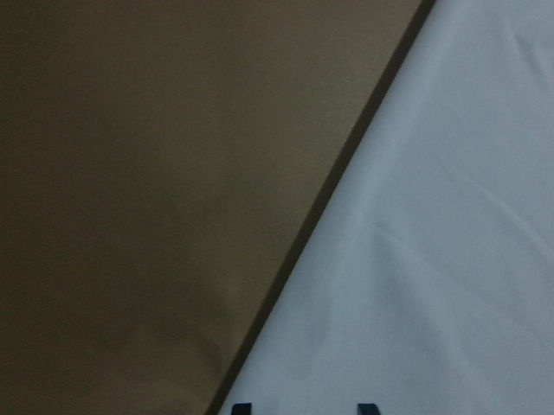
**Question:** The spot at pixel (170, 255) — depth?
**Answer:** 16.3 centimeters

**Question:** How far off is the cloth at (433, 259) from whoever took this picture?
**Answer:** 21.6 centimeters

**Question:** What's the camera's distance to the spot at pixel (387, 335)?
**Answer:** 20.3 centimeters

**Question:** Tell me the distance from the camera to the spot at pixel (183, 152).
**Answer:** 16.5 centimeters

**Question:** Tell me the distance from the viewpoint to the spot at pixel (175, 64).
**Answer:** 16.5 centimeters

**Question:** Need depth of the spot at pixel (205, 150) from the camera.
**Answer:** 16.9 centimeters

**Question:** Please report the distance between the lens and the spot at pixel (143, 67).
**Answer:** 16.0 centimeters

